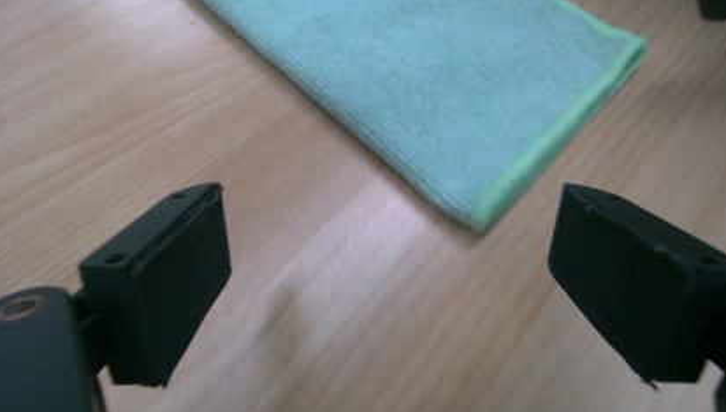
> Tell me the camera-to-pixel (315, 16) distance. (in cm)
18.2
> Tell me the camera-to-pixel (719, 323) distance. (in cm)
6.2
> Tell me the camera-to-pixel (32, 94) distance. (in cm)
16.7
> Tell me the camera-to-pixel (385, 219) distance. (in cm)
14.2
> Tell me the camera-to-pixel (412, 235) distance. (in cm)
14.0
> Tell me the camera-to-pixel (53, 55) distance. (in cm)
17.7
